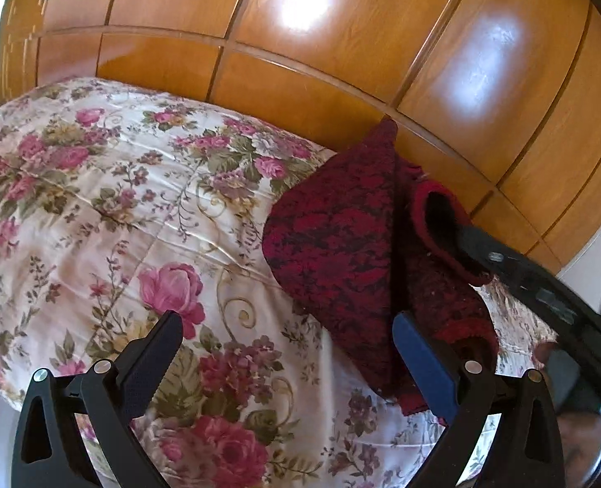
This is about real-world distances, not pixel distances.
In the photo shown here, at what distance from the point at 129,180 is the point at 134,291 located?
0.15 metres

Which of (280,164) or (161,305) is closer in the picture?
(161,305)

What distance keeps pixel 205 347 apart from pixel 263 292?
0.08 meters

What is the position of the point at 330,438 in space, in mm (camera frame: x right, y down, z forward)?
(25, 150, 154)

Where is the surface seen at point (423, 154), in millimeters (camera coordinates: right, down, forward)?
(304, -217, 548)

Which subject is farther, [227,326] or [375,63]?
[375,63]

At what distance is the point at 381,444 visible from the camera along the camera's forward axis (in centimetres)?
16.1

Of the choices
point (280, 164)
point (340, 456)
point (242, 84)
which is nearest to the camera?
point (340, 456)

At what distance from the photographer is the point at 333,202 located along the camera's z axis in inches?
8.32

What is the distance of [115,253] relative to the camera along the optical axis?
18.1 centimetres

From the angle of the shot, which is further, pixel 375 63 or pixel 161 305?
pixel 375 63

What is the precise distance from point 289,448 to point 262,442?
0.02 meters

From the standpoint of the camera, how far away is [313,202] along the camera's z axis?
0.23 meters

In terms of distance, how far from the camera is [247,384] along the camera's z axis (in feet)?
0.54

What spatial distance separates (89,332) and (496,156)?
2.723 feet

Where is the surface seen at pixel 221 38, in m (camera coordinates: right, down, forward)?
(-0.165, -0.445, 0.399)

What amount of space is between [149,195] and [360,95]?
46.5 centimetres

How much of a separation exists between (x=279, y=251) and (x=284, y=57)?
451 mm

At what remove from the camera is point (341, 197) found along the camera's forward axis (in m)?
0.21

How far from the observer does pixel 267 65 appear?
1.464 ft

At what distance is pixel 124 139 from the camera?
0.924 feet

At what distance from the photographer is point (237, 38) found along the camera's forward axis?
1.316 ft

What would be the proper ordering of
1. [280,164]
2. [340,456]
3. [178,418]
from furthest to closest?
[280,164] → [340,456] → [178,418]
